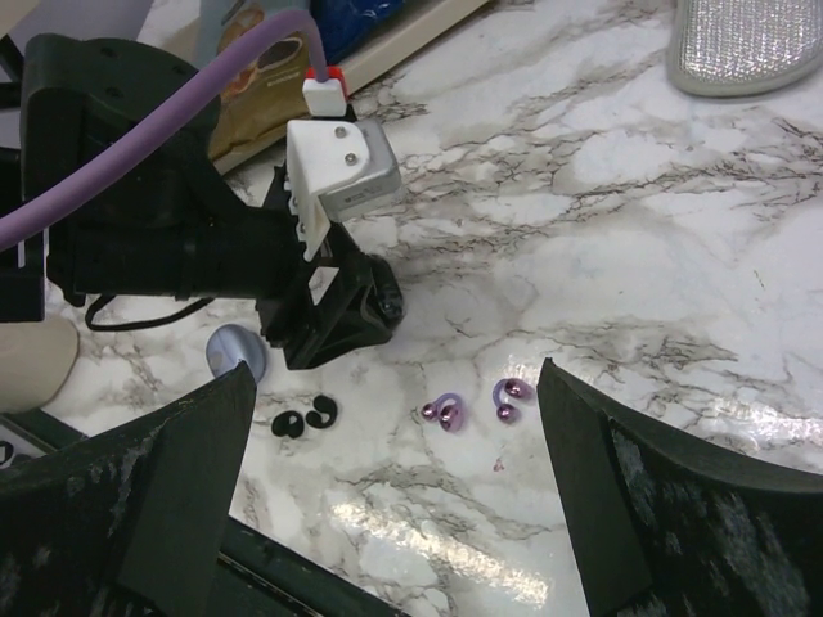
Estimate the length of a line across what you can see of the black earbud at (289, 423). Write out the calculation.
Physical span: about 2.6 cm
Endpoints: (273, 421), (304, 426)
Span in pixels = sqrt((304 - 273)^2 + (426 - 421)^2) = 31 px
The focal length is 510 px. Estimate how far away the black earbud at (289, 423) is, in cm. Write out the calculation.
Depth = focal length * physical span / span in pixels = 510 * 2.6 / 31 = 42.8 cm
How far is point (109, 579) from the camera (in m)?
0.08
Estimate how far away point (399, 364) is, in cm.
38.1
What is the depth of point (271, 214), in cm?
29.1
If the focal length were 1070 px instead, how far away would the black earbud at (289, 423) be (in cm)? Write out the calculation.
Depth = focal length * physical span / span in pixels = 1070 * 2.6 / 31 = 89.7 cm
